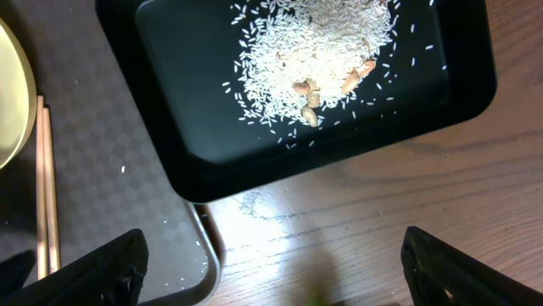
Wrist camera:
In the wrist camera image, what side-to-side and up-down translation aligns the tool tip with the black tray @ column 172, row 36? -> Move 3 inches left and 2 inches up to align with the black tray @ column 172, row 36.
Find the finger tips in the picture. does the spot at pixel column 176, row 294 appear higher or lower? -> The spot at pixel column 176, row 294 is lower in the picture.
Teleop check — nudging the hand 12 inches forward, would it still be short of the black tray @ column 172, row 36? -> No
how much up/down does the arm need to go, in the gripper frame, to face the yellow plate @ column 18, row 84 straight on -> Looks like 1 inch up.
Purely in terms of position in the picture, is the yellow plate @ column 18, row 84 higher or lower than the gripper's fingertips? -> In the picture, the yellow plate @ column 18, row 84 appears higher than the gripper's fingertips.
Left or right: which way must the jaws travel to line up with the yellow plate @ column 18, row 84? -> It's left for the yellow plate @ column 18, row 84.
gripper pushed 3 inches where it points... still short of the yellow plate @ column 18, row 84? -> Yes
